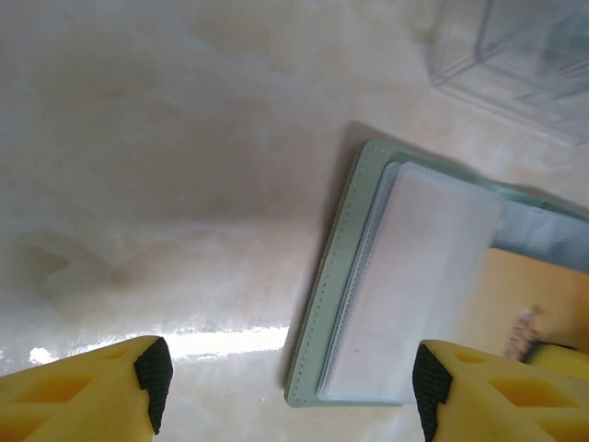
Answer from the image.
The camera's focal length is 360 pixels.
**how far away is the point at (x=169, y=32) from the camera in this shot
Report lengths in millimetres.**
102 mm

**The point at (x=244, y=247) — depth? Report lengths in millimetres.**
124 mm

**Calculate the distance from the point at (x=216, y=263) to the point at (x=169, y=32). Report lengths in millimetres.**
71 mm

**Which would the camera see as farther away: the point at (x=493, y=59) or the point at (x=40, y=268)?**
the point at (x=493, y=59)

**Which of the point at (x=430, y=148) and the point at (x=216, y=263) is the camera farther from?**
the point at (x=430, y=148)

